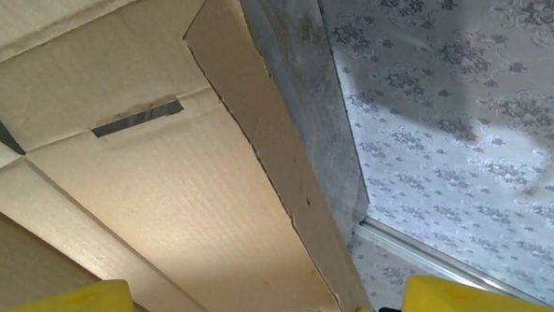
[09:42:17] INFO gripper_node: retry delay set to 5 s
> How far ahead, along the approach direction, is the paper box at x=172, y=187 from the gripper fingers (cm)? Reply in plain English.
The along-axis distance from the fingertips to the paper box at x=172, y=187 works out to 13.7 centimetres.
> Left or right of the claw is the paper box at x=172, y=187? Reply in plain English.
Horizontally, the paper box at x=172, y=187 is offset from the gripper to the left.
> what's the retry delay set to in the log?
5 s
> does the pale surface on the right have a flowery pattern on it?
yes, it's covered in a floral pattern.
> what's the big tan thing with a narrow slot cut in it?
that's a cardboard box.
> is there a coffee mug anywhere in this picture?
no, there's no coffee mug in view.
